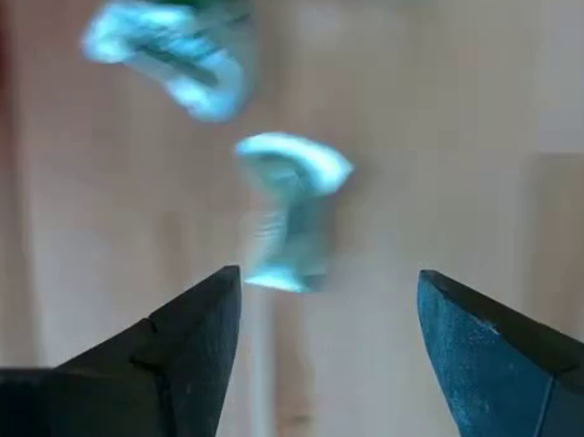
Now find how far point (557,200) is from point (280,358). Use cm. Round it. Just about 12 centimeters.
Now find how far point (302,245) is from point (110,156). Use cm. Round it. Just about 8 centimeters.
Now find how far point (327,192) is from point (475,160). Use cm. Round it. Just about 5 centimeters.
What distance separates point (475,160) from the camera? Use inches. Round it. It's 6 inches away.
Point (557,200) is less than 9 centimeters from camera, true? No
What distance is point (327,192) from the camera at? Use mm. The camera is 148 millimeters from point (327,192).
